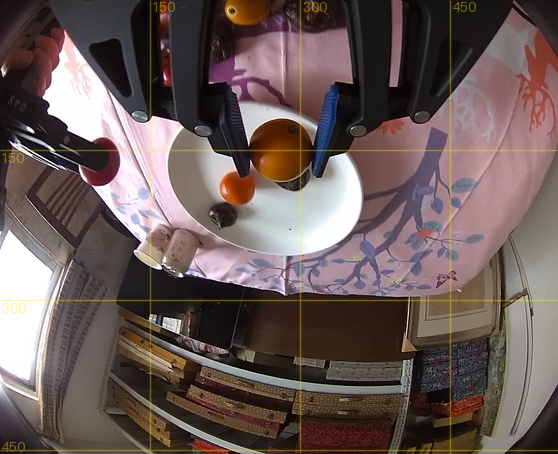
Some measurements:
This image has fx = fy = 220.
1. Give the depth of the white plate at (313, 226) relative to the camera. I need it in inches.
12.6
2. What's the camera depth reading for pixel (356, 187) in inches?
8.5
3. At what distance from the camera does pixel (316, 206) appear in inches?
11.6
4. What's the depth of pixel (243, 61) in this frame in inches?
6.4
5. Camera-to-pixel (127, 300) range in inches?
44.3
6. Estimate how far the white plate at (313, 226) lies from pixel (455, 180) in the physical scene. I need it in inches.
8.6
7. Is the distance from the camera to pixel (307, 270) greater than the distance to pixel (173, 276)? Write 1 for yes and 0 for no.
0
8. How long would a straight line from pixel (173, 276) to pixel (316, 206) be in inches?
47.9
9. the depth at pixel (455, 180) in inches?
8.0
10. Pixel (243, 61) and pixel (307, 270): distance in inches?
15.5
